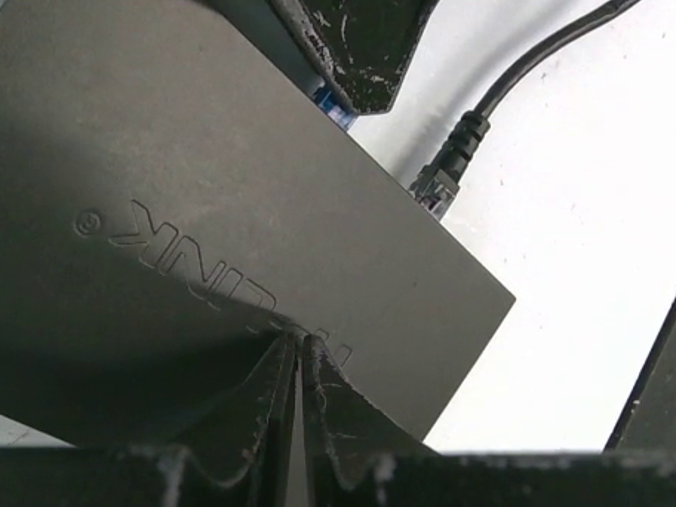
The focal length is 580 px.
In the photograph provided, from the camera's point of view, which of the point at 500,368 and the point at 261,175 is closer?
the point at 261,175

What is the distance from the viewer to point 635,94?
9.42 inches

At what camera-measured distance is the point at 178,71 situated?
0.408 ft

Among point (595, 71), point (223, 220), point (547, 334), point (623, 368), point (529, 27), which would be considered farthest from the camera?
point (623, 368)

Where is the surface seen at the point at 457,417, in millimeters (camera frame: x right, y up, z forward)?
(47, -65, 230)

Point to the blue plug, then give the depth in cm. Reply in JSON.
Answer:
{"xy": [332, 104], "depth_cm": 15.6}

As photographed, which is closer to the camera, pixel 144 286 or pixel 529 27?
pixel 144 286

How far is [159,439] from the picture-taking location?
0.139 m

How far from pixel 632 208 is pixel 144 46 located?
21.4 centimetres

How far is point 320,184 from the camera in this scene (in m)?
0.148

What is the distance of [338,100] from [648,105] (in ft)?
0.515

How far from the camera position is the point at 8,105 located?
109 mm

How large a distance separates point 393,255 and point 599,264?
130mm

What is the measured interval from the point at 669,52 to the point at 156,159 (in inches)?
8.54

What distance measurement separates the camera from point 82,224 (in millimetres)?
120

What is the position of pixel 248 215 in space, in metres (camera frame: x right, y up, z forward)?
(-0.022, 0.009, 0.139)

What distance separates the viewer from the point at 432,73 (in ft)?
0.620

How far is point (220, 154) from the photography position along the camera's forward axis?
0.133 m
